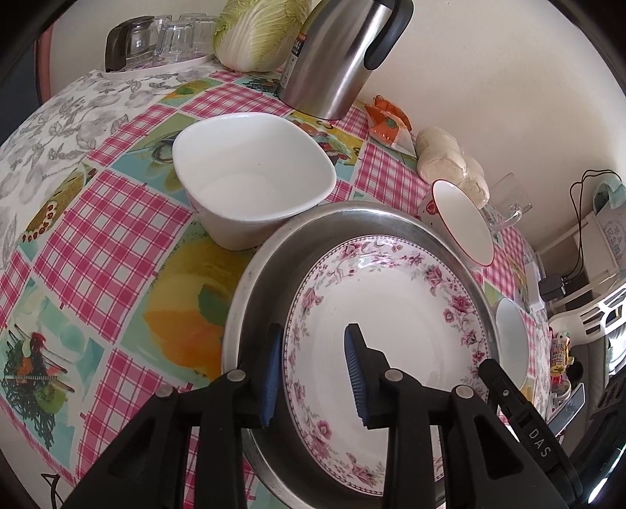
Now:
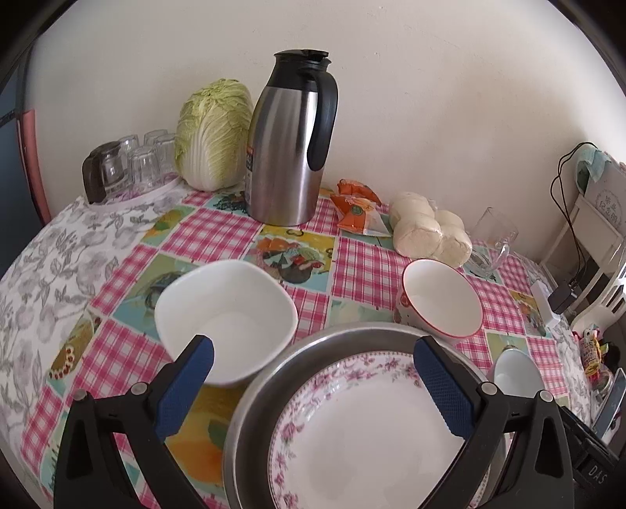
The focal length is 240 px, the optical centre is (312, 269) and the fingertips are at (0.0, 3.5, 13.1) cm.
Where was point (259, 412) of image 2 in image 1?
[277, 270]
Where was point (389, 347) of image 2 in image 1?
[416, 242]
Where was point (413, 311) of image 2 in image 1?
[439, 220]
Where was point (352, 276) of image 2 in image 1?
[376, 178]
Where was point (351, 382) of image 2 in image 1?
[375, 265]
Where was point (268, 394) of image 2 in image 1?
[290, 249]
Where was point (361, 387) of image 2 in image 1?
[382, 274]
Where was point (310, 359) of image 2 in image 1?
[336, 229]
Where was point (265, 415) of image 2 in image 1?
[282, 277]
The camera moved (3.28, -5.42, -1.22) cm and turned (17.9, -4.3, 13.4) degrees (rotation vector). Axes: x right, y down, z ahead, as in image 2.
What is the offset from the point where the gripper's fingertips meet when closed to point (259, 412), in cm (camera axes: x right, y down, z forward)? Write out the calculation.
In image 1: (277, 270)
Lens distortion: too large to triangulate
Estimated depth ≈ 13.7 cm
Right of the camera ≈ -3.5 cm
Down from the camera ≈ 9.6 cm
Offset = (right, down, depth) − fingertips = (-3.5, 9.6, 13.7) − (0.0, 3.5, 13.1) = (-3.5, 6.1, 0.6) cm
Would the fingertips close on that exact spot? no
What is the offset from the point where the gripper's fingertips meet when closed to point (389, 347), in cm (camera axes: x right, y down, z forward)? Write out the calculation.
In image 1: (416, 242)
Lens distortion: too large to triangulate
Estimated depth ≈ 19.5 cm
Right of the camera ≈ 6.7 cm
Down from the camera ≈ 6.9 cm
Offset = (right, down, depth) − fingertips = (6.7, 6.9, 19.5) − (0.0, 3.5, 13.1) = (6.7, 3.4, 6.4) cm
Would the fingertips close on that exact spot? no
